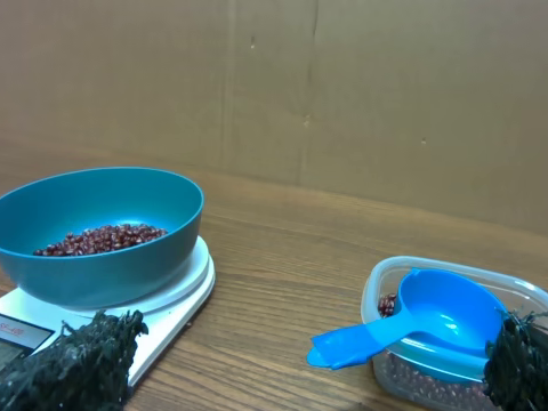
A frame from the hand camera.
the small blue scoop @ 449,308 distance from fingertips	26.0 cm
end effector lateral offset to the round blue bowl @ 75,201	24.6 cm left
the scale @ 15,327 depth (from camera)	29.0 cm
the scale @ 15,327 offset from gripper (L/R)	24.0 cm left
forward distance from the gripper tips along the tool axis to the round blue bowl @ 75,201	26.4 cm
